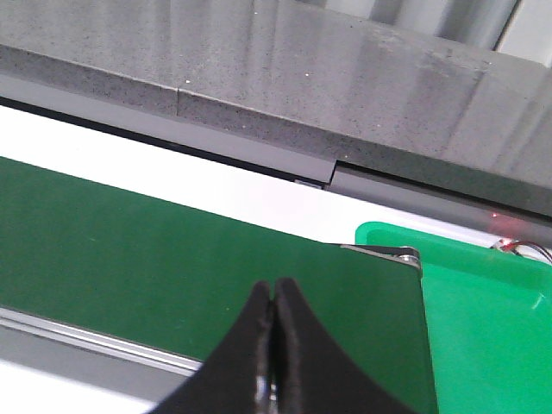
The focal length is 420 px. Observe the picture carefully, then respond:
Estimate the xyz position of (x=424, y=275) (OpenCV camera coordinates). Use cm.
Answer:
(17.6, 9.1, 49.6)

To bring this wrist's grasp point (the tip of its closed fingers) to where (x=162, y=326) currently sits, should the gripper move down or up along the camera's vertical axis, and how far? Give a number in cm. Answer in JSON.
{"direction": "down", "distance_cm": 6.0}

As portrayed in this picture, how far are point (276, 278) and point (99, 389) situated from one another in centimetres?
15.9

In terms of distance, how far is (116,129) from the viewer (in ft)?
1.968

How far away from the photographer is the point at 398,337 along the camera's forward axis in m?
0.335

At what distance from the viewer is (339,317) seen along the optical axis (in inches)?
13.32

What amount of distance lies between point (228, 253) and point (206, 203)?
6.50 inches

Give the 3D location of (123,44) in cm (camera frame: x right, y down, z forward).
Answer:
(-21.3, -21.8, 61.0)

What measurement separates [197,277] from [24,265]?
12.8 cm

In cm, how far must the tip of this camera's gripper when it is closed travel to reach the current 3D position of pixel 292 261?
26.2

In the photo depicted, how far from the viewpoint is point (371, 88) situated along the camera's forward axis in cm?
67.4

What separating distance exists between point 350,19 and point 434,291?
722 mm

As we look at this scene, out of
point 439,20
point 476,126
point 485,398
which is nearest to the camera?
point 485,398

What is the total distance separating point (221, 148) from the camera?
1.930 feet

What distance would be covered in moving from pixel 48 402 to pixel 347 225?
0.367 meters

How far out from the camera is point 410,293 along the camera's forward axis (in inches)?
14.71

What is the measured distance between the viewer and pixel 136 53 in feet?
1.962

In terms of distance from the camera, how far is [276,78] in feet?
2.062

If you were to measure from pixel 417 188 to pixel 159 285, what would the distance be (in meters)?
0.385

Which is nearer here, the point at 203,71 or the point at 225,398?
the point at 225,398

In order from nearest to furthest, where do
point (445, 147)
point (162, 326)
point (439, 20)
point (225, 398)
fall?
point (225, 398) < point (162, 326) < point (445, 147) < point (439, 20)

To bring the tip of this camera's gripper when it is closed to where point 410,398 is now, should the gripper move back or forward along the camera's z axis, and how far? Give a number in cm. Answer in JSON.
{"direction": "forward", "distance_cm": 17.9}

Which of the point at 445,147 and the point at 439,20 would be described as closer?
the point at 445,147

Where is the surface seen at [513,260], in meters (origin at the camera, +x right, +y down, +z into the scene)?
(0.283, 0.074, 0.504)

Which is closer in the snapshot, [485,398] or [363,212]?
[485,398]

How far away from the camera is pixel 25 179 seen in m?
0.392

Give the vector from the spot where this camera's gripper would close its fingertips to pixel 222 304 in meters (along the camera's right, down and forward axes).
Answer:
(-0.042, 0.051, 0.210)
